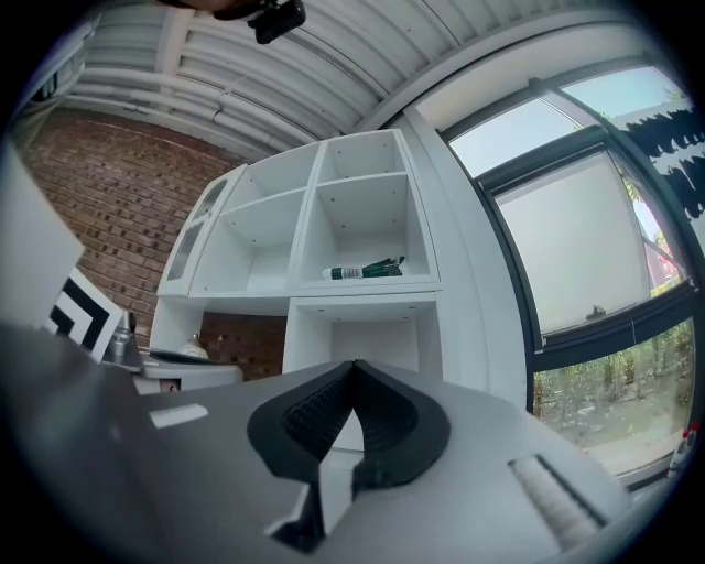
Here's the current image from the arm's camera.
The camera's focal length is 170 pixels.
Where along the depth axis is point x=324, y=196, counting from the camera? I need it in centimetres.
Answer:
Approx. 45.8 centimeters.
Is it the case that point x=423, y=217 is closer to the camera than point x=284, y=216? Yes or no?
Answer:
Yes.
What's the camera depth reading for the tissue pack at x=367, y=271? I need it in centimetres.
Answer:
Approx. 31.9 centimeters.
